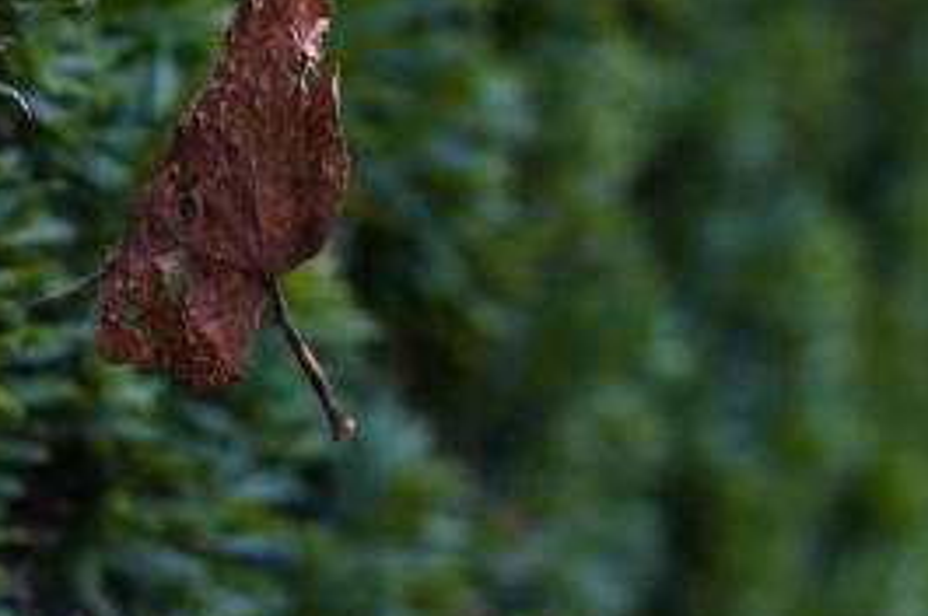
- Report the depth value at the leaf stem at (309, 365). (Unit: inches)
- That's 19.4 in.
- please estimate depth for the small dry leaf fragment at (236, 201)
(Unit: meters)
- Somewhere near 0.506 m.
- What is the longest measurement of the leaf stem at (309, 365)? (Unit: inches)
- It comes to about 1.0 in.
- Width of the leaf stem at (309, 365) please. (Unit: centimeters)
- I'd put it at 0.3 cm.
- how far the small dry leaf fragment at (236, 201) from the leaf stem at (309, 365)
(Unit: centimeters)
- Estimated: 3.0 cm.
